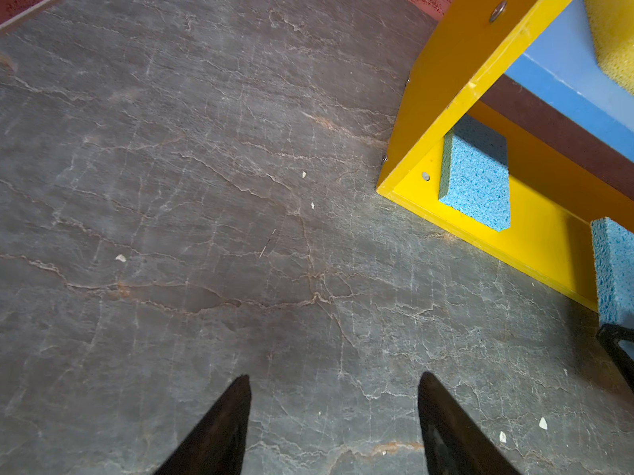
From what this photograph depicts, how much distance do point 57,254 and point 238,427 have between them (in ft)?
0.54

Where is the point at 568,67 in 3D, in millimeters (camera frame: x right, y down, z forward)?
(140, -89, 140)

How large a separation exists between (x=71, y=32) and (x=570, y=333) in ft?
1.72

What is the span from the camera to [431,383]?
3.31 inches

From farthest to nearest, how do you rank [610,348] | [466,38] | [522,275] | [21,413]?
1. [522,275]
2. [610,348]
3. [466,38]
4. [21,413]

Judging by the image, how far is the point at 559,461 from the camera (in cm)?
21.3

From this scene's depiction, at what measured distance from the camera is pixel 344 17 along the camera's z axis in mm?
342

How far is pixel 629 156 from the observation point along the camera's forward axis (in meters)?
0.15

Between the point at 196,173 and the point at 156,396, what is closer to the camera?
the point at 156,396

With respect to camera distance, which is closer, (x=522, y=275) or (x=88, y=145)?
(x=88, y=145)

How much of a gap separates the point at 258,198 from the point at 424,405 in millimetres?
178

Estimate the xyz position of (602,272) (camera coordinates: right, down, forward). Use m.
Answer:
(0.274, 0.031, 0.239)

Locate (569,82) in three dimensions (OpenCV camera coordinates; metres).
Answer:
(0.135, -0.077, 0.134)

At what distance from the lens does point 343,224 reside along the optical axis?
0.23m

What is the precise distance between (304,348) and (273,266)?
0.06 meters

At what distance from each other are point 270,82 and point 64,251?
0.21 m

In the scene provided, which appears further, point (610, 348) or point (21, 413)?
point (610, 348)

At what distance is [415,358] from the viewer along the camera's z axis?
21.0 centimetres

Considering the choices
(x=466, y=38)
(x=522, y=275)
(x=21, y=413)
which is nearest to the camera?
(x=21, y=413)

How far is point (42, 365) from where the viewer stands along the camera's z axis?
0.15 meters

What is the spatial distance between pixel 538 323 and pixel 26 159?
0.44 m

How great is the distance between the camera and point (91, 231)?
7.19 inches

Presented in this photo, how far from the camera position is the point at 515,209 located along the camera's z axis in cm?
28.7
